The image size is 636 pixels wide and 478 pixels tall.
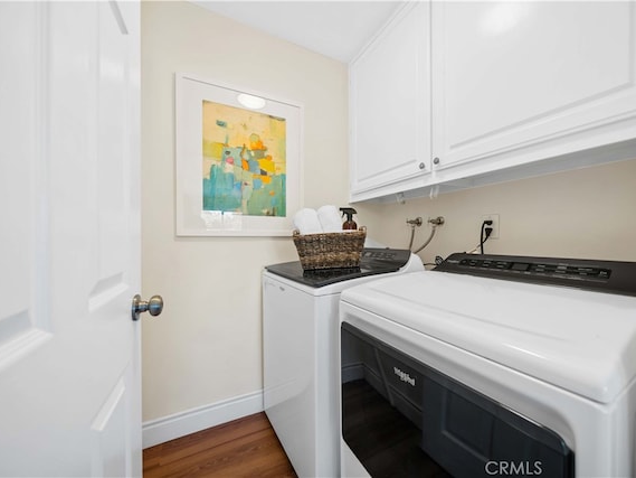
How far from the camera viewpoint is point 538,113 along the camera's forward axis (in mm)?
849

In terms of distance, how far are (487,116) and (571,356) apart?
3.03 ft

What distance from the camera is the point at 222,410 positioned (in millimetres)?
1513

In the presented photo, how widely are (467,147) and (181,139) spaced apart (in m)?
1.41

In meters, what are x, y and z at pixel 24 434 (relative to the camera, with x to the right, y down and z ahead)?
(-0.32, 0.22, 0.29)

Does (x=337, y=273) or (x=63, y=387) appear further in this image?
(x=337, y=273)

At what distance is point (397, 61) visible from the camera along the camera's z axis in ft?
4.64

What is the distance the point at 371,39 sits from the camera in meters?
1.63

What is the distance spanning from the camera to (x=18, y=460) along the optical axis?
0.93 ft

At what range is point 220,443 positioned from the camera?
1.37 m

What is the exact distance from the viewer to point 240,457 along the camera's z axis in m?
1.28

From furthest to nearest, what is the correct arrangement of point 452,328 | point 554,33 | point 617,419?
1. point 554,33
2. point 452,328
3. point 617,419

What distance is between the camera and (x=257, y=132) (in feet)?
5.27

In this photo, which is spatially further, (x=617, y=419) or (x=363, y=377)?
(x=363, y=377)

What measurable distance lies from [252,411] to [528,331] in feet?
5.31

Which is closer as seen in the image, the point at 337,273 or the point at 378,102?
the point at 337,273

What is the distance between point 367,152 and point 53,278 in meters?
1.61

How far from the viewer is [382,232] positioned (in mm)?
2031

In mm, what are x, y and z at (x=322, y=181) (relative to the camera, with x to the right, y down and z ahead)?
(35, -400, 1840)

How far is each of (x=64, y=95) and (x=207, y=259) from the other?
3.89 feet

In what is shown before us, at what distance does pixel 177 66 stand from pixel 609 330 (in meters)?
1.94

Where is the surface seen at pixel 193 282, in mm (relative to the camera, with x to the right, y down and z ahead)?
(-686, 244, 1463)

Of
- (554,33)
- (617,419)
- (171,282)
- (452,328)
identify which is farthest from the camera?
(171,282)
